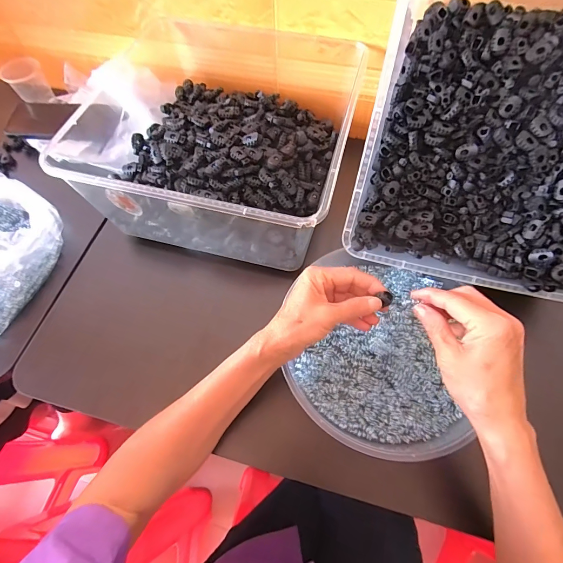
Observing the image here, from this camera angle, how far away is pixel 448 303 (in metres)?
0.287

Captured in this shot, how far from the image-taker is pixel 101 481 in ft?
0.975

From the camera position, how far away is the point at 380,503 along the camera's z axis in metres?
0.369

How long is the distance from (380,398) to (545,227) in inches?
9.83

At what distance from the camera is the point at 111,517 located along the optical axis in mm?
272

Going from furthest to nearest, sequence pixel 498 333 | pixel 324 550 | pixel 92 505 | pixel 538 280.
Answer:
pixel 324 550
pixel 538 280
pixel 92 505
pixel 498 333

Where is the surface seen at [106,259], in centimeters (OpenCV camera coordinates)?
(-24.9, -3.1, 48.5)

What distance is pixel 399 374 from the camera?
14.66 inches

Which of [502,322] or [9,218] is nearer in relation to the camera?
[502,322]

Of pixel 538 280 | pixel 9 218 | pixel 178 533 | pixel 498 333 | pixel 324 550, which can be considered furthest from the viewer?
pixel 178 533

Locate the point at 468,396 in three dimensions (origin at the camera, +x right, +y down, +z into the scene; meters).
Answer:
(0.142, 0.087, 0.258)

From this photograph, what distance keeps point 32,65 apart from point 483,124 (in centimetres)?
72.0

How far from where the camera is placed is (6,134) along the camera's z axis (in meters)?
0.558

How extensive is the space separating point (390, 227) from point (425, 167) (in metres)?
0.078

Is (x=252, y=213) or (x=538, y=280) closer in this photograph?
(x=252, y=213)

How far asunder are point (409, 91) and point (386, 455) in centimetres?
38.5

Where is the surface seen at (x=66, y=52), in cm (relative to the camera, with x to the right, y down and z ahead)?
(-40.5, -43.2, 64.2)

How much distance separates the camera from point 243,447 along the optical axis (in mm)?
389

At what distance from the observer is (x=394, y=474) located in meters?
0.373

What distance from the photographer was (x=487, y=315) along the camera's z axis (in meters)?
0.262

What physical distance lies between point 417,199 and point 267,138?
203 millimetres

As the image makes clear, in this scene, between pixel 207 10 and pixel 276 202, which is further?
pixel 207 10

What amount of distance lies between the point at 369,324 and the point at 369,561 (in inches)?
12.31
